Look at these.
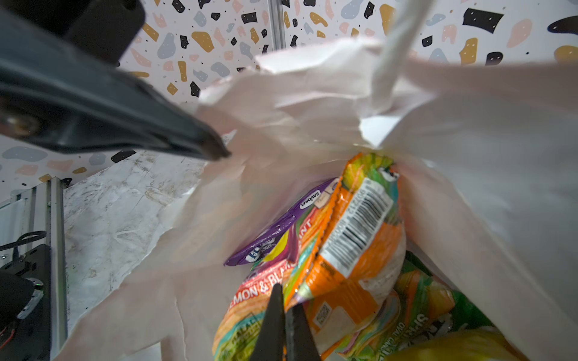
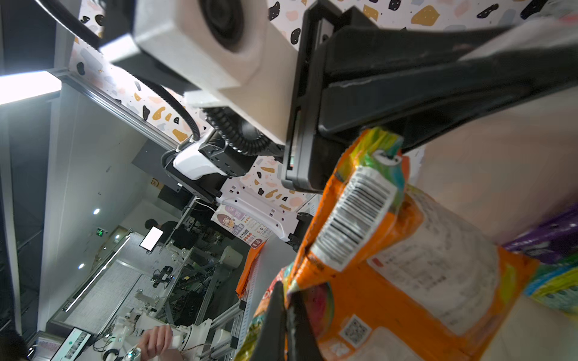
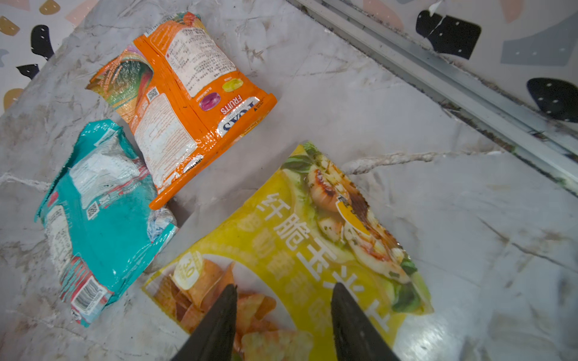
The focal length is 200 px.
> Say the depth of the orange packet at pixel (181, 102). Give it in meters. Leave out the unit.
0.167
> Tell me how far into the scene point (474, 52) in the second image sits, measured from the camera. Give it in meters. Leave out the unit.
0.060
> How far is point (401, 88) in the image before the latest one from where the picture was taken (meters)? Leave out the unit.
0.070
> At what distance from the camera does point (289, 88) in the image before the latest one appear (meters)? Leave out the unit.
0.111
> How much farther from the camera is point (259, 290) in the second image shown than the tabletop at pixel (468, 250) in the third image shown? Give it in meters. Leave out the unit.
0.639
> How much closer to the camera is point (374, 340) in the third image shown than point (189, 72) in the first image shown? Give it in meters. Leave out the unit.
0.517
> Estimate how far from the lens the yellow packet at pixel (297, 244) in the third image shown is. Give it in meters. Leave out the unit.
0.114
